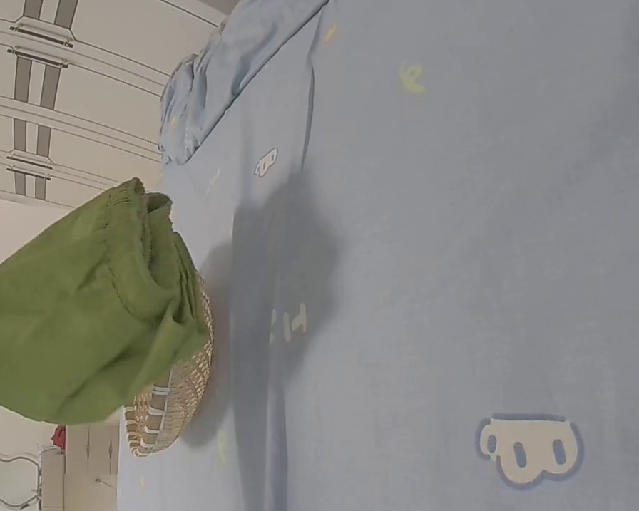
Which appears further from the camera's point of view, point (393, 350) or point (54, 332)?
point (54, 332)

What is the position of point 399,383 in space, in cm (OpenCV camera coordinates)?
(4.8, 7.7, 21.2)

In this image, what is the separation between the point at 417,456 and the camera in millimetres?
182

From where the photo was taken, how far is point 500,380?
0.529ft

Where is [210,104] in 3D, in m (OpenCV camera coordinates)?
(-0.238, -0.336, 0.816)

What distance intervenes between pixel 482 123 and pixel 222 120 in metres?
0.66

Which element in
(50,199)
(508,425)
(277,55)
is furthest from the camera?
(50,199)

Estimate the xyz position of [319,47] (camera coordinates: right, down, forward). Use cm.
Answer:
(-0.5, -28.1, 49.2)

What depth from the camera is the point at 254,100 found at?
2.085ft

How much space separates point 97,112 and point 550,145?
1756 mm

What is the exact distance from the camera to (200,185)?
29.50 inches

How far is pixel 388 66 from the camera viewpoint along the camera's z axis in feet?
1.12

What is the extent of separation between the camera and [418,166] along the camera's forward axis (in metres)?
0.26

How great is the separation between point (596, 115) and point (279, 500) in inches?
13.84

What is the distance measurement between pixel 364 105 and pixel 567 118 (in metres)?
0.20

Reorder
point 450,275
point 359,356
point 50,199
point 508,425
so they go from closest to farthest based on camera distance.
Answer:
point 508,425, point 450,275, point 359,356, point 50,199

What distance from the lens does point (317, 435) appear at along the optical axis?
0.839 feet

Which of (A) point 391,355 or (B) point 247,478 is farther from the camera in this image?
(B) point 247,478

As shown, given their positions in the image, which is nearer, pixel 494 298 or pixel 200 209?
pixel 494 298

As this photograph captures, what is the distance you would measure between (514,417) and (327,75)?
0.41m

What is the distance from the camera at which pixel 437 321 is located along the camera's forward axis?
8.09 inches

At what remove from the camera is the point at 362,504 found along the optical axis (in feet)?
0.65

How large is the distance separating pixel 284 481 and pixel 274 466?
1.9cm
